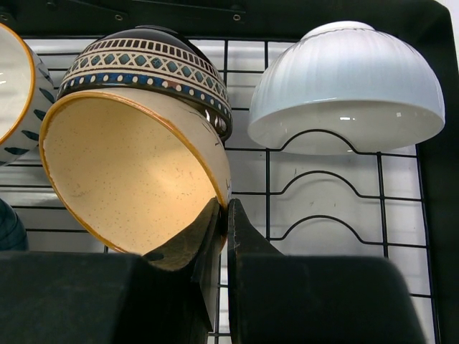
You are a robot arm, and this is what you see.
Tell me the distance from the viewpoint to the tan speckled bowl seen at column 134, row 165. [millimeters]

Estimated at 181 mm.

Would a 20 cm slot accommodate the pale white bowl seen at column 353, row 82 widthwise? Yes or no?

yes

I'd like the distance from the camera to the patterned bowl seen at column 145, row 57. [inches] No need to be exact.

6 in from the camera.

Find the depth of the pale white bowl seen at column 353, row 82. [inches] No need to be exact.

Somewhere near 5 in.

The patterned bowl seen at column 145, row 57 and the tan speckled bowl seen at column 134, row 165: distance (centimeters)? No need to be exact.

About 7 cm, straight-line.

